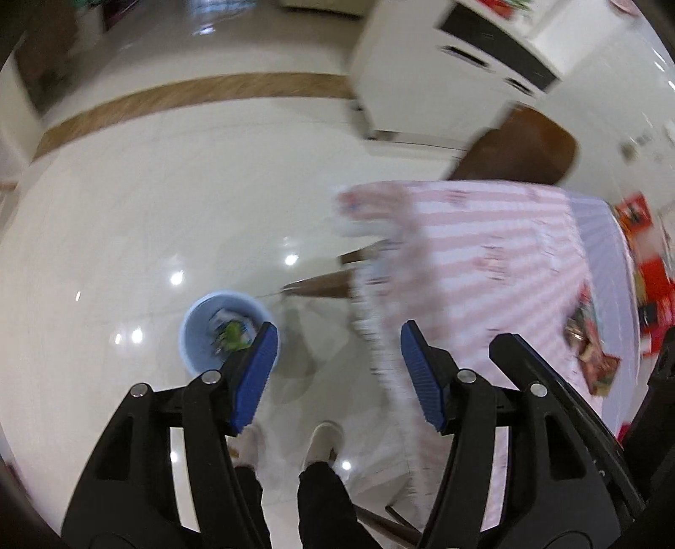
- proximity winner the spot at pixel <387, 324> vs the spot at pixel <256, 85>: spot at pixel <387, 324>
- proximity winner the spot at pixel <317, 453> vs the pale glossy floor at <147, 202>: spot at pixel <317, 453>
- proximity winner the spot at pixel <354, 82> vs the spot at pixel <400, 449>: spot at pixel <400, 449>
- range to the spot at pixel <286, 126> (cm): 106.7
